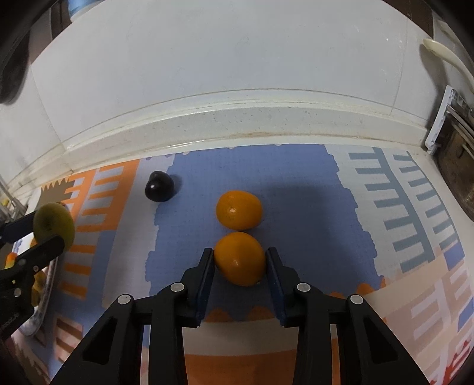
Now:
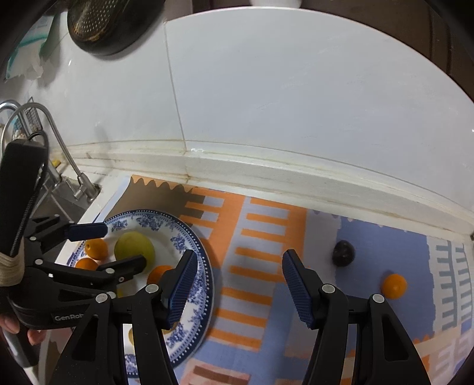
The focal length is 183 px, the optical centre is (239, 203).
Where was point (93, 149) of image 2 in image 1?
[21, 177]
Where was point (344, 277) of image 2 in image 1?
[165, 213]
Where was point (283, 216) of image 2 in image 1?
[119, 173]
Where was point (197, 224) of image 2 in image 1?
[67, 203]
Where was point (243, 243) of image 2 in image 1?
[87, 206]
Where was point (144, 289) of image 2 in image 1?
on the gripper
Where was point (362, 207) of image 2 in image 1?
[210, 138]
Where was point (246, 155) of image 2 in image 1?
[94, 135]
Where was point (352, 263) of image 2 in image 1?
[178, 196]
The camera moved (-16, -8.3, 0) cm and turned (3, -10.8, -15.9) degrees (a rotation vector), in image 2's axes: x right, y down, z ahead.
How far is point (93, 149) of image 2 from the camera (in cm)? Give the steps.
Same point in image 1: (21, 177)
Lens distortion: too large to triangulate
Estimated depth ~ 31.9 cm
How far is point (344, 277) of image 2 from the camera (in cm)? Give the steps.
Same point in image 1: (165, 213)
Lens distortion: too large to triangulate
Estimated depth ~ 17.2 cm
